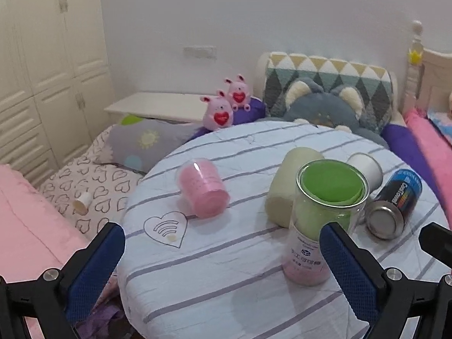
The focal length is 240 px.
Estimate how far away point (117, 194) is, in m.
1.030
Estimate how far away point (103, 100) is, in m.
1.867
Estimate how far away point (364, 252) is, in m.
0.077
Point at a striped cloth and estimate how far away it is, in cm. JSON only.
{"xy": [205, 289], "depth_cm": 23.4}
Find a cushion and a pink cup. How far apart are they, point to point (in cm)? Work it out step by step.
Cushion: pixel (284, 67), depth ≈ 111.6 cm
Pink cup: pixel (199, 179), depth ≈ 32.7 cm
Gap in the image plane ≈ 60.0 cm
Depth gap = 111.6 - 32.7 = 78.9 cm
Straight-line distance = sqrt(gap in the image plane^2 + depth gap^2) = sqrt(60.0^2 + 78.9^2) = 99.1 cm
